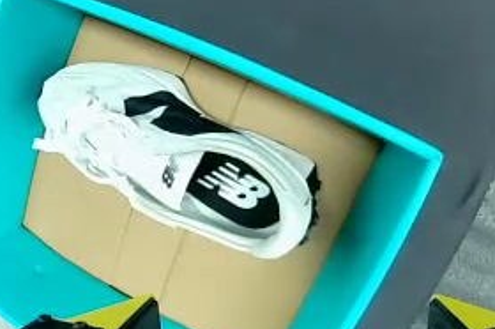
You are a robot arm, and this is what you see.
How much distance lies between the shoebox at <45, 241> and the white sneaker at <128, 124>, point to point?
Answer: About 252 mm apart.
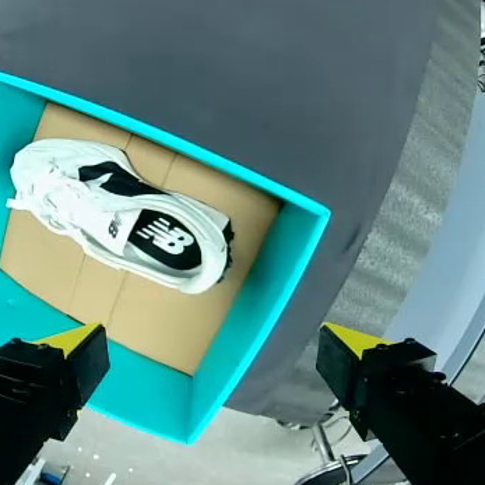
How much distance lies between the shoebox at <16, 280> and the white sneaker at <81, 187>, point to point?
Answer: About 252 mm apart.
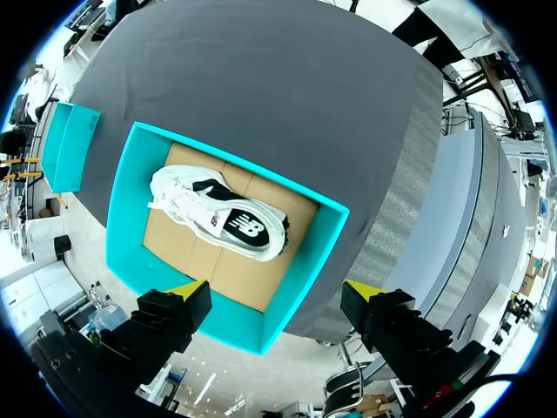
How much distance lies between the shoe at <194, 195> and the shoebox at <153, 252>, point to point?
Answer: About 252 mm apart.
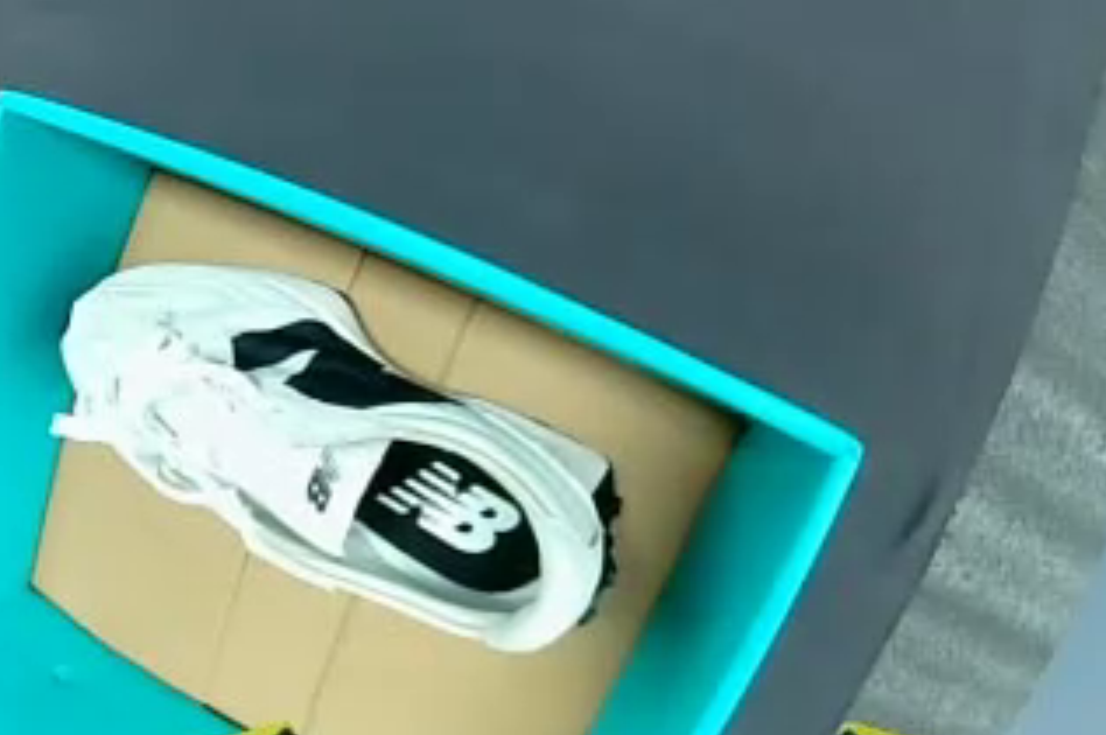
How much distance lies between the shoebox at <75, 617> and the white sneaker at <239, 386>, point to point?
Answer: About 252 mm apart.
